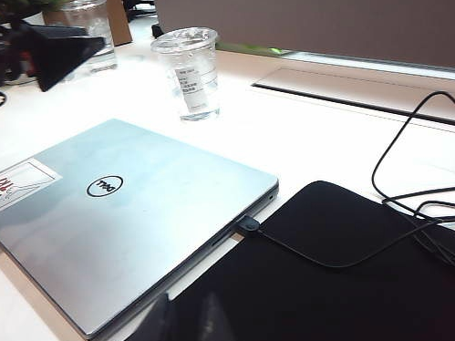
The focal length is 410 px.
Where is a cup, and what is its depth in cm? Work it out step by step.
Pixel: (185, 50)
Edge pixels: (184, 28), (186, 120)
Size in pixels = sqrt((186 - 184)^2 + (120 - 28)^2) = 92 px
Physical size ≈ 13.4 cm
Depth = focal length * physical size / size in pixels = 410 * 13.4 / 92 = 59.7 cm
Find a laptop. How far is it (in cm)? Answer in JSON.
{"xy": [112, 211], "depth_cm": 42.1}
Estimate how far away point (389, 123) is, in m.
0.533
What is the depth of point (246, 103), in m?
0.658
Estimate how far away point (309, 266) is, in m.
0.334
